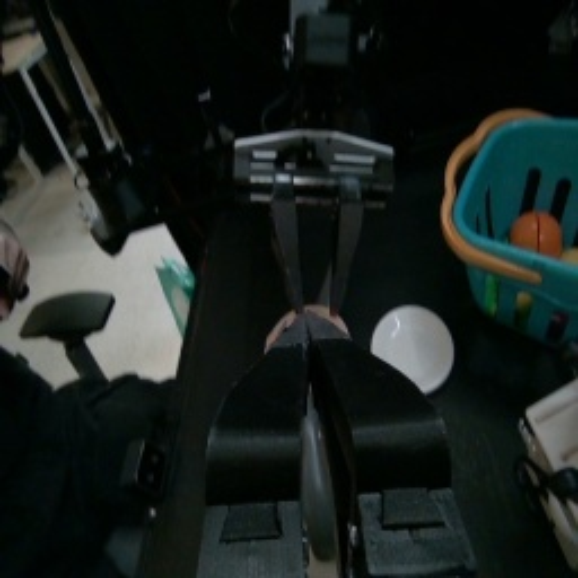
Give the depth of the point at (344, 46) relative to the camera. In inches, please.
10.4 in
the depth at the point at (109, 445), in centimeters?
67.7 cm
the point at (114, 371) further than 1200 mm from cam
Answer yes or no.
yes
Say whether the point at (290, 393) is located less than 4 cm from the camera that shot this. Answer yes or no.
no
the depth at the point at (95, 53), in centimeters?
86.0 cm
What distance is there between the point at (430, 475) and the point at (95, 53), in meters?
1.044 m
